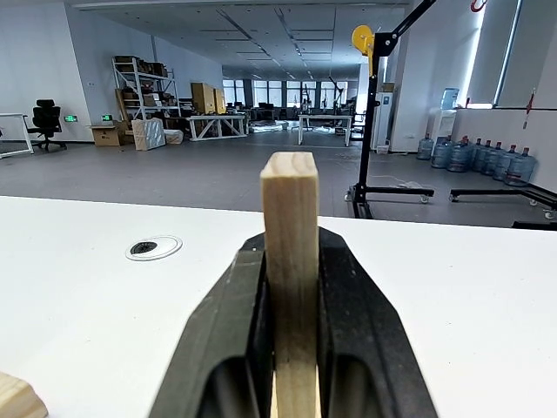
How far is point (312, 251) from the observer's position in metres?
0.065

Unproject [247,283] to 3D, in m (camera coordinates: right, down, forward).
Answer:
(-0.010, 0.015, 0.065)

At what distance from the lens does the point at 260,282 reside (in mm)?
66

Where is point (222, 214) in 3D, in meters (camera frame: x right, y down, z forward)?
(-0.080, -0.009, 0.320)

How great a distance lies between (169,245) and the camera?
0.864 feet

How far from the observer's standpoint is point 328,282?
0.065 metres

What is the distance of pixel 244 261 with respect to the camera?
73mm

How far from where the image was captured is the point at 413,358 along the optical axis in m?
0.053

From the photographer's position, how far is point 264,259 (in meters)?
0.074

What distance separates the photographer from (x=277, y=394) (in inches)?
3.20

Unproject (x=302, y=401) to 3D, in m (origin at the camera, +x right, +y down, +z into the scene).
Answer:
(0.004, 0.055, 0.081)

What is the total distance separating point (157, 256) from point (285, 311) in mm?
215

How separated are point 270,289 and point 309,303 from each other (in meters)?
0.011

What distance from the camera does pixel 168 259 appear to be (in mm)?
243

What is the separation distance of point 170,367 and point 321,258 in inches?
1.71

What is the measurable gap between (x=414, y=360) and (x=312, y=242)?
0.104ft
